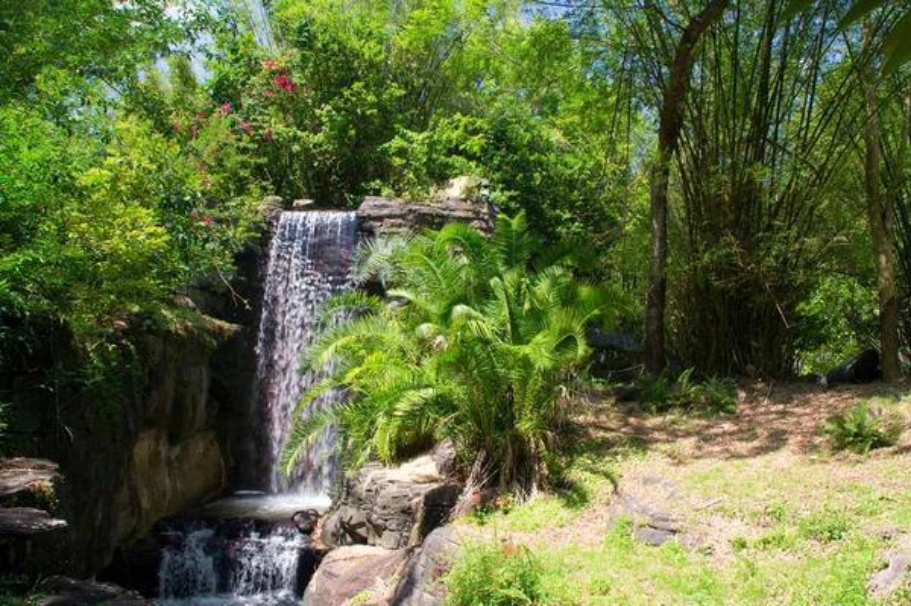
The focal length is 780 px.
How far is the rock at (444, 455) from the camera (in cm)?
735.2
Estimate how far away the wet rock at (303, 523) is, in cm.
862.5
